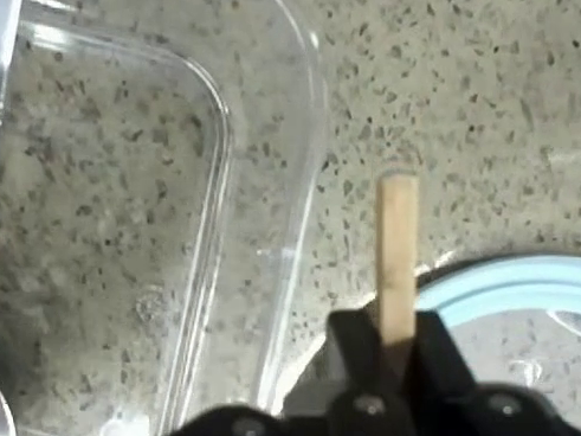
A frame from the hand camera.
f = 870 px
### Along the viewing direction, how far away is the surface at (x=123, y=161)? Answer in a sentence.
Measured from the camera, the surface at (x=123, y=161) is 10.6 in away.

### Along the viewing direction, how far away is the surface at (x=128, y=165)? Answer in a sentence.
Measured from the camera, the surface at (x=128, y=165) is 10.6 in away.

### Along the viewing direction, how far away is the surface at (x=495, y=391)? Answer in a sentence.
Measured from the camera, the surface at (x=495, y=391) is 5.3 in away.

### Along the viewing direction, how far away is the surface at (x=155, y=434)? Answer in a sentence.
Measured from the camera, the surface at (x=155, y=434) is 10.5 in away.

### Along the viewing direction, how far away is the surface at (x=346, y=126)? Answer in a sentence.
Measured from the camera, the surface at (x=346, y=126) is 11.5 in away.

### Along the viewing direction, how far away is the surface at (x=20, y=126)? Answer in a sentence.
Measured from the camera, the surface at (x=20, y=126) is 10.3 in away.

